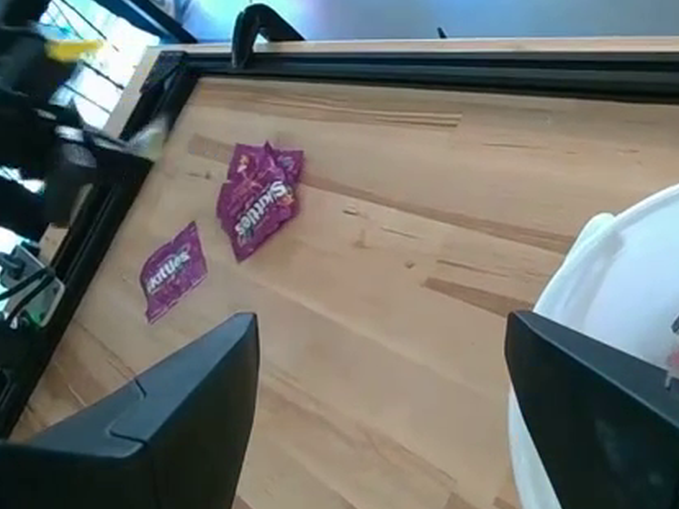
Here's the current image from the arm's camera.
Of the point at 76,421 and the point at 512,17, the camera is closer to the point at 76,421.
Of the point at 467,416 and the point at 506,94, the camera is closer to the point at 467,416.
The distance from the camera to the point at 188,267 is 49 cm.
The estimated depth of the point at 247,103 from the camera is 53 cm.
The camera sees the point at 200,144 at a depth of 56 cm.
